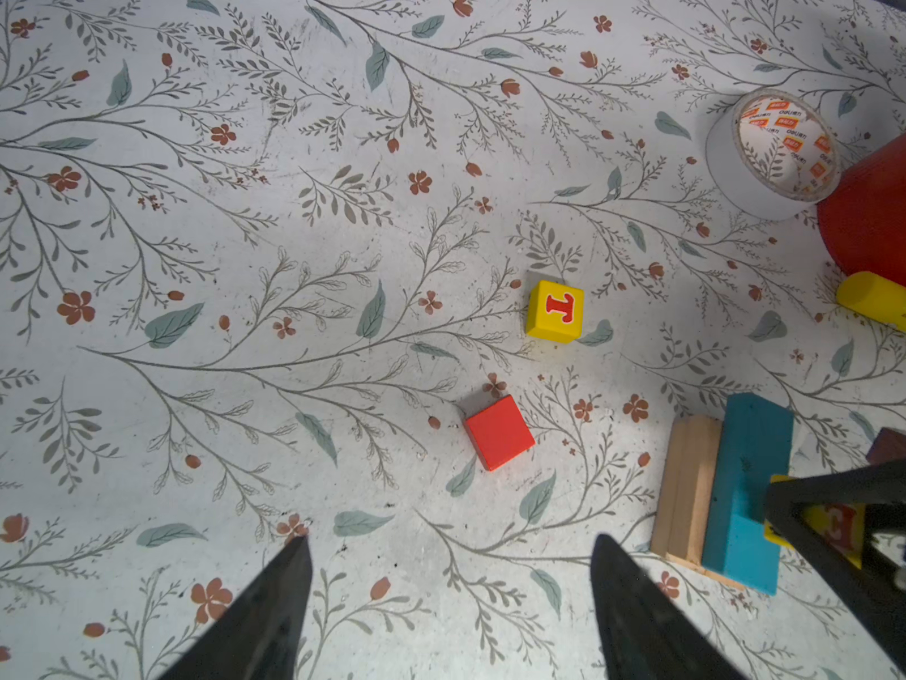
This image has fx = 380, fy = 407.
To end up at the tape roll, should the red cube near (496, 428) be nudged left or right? right
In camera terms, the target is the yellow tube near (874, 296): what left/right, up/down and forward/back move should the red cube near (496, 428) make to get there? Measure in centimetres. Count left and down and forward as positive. -26.8, -7.5, +5.0
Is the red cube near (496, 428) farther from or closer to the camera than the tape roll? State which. closer
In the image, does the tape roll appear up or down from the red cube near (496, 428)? up
